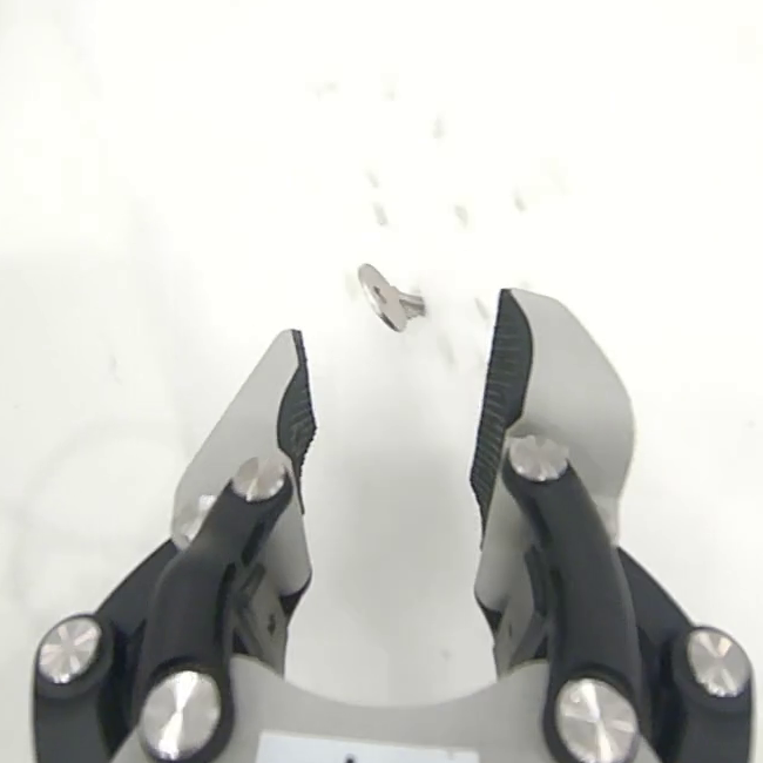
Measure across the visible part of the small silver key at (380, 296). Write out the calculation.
Physical size ~ 2.0 cm
Endpoints: (358, 282), (416, 318)
Size in the image = sqrt((416 - 358)**2 + (318 - 282)**2) = 68 px
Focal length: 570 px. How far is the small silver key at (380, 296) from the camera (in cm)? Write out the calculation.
Distance from the camera = focal length * physical size / size in the image = 570 * 2.0 / 68 = 16.8 cm
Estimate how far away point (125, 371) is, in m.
0.177
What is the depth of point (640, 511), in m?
0.147
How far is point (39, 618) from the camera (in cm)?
16.6
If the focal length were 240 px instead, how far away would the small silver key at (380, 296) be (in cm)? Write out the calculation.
Distance from the camera = focal length * physical size / size in the image = 240 * 2.0 / 68 = 7.1 cm
